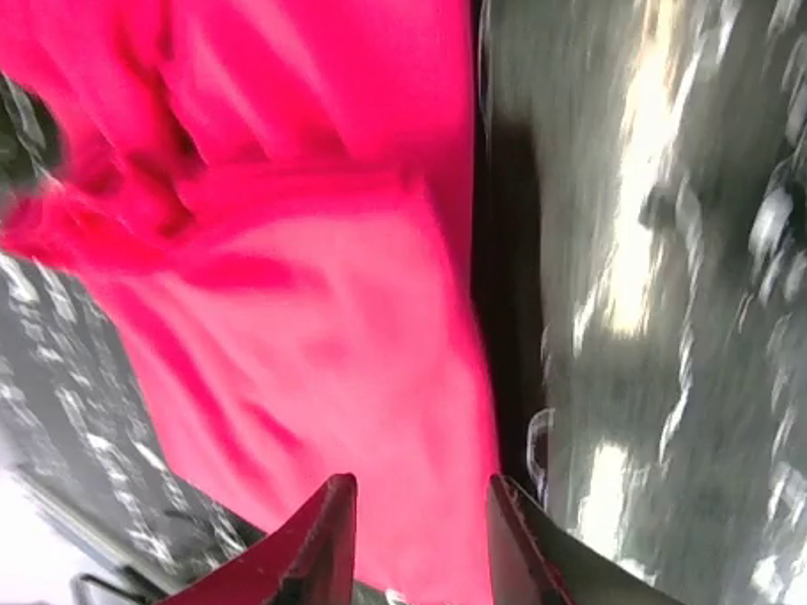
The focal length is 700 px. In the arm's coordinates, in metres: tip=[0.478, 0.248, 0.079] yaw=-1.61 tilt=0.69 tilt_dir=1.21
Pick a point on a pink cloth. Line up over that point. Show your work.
Pink cloth: pixel (256, 203)
Going straight down, the gripper lands at: (574, 344)
Offset right in the image ~ -0.089 m
Offset up in the image ~ 0.030 m
Image right, in the arm's axes = (cos(yaw), sin(yaw)) = (cos(-1.61), sin(-1.61)) = (-0.039, -0.999)
Image up, in the arm's axes = (-sin(yaw), cos(yaw)) = (0.999, -0.039)
Move = offset right * image right + offset up * image up = -0.089 * (-0.039, -0.999) + 0.030 * (0.999, -0.039) = (0.033, 0.088) m
New position = tip + move = (0.478, 0.248) + (0.033, 0.088) = (0.511, 0.336) m
Length of the move = sqrt(0.033**2 + 0.088**2) = 0.094 m
Lined up to begin with (within 0.02 m)? 0.094 >= 0.02, so no
